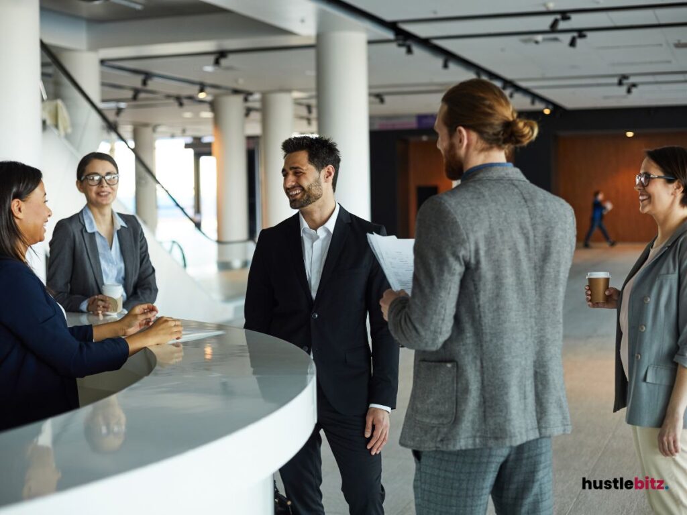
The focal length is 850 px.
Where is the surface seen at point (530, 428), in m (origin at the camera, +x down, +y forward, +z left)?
(0.42, 2.12, -0.46)

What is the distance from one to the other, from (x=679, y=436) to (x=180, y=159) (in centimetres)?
3490

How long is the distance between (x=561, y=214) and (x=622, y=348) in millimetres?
1169

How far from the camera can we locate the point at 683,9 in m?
10.9

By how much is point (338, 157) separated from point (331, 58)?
8.85 meters

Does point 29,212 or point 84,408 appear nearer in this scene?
point 84,408

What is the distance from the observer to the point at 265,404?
6.49ft

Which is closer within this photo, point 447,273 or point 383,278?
point 447,273

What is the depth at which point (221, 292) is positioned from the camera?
13297mm

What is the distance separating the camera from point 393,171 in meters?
27.6

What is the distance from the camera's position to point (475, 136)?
2.13m

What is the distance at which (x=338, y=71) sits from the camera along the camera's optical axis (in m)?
11.7

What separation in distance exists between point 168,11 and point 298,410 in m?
11.9

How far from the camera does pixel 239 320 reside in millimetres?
12781

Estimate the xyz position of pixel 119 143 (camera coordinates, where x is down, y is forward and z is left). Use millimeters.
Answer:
(-1497, 11188, 2928)

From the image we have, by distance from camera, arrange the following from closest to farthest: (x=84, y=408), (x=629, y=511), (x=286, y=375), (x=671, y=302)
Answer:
(x=84, y=408) → (x=286, y=375) → (x=671, y=302) → (x=629, y=511)

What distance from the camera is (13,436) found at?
168cm

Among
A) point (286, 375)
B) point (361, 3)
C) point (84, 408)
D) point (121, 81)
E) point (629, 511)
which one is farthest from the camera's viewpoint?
point (121, 81)

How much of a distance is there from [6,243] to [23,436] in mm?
898

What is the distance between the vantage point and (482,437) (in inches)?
82.0

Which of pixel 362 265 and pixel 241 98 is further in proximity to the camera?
pixel 241 98

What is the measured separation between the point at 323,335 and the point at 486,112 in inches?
47.1

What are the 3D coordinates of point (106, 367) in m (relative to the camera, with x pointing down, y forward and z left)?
(0.31, 2.43, 0.67)
